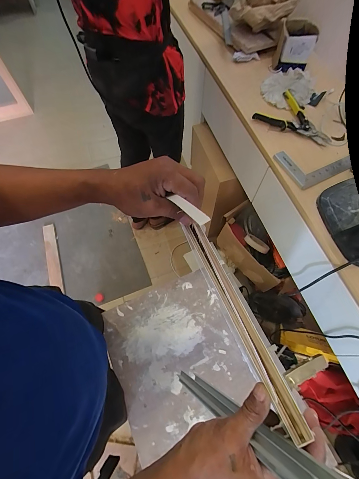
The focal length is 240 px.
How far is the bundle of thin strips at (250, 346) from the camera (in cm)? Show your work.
Edge pixels: (191, 225), (307, 445)
Physical size: about 29.9 cm
Size in pixels = sqrt((307 - 191)^2 + (445 - 225)^2) = 249 px
Depth = focal length * physical size / size in pixels = 240 * 29.9 / 249 = 28.8 cm
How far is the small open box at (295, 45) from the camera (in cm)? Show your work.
Edge pixels: (300, 19), (284, 72)
Physical size: about 19.4 cm
Size in pixels = sqrt((300 - 284)^2 + (72 - 19)^2) = 55 px
Depth = focal length * physical size / size in pixels = 240 * 19.4 / 55 = 84.7 cm
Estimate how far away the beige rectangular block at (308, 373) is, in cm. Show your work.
Edge pixels: (287, 383), (325, 358)
Physical size: about 6.0 cm
Size in pixels = sqrt((325 - 287)^2 + (383 - 358)^2) = 45 px
Depth = focal length * physical size / size in pixels = 240 * 6.0 / 45 = 32.0 cm
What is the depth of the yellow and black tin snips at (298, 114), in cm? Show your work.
Edge pixels: (255, 112), (331, 143)
Physical size: about 25.8 cm
Size in pixels = sqrt((331 - 255)^2 + (143 - 112)^2) = 82 px
Depth = focal length * physical size / size in pixels = 240 * 25.8 / 82 = 75.5 cm
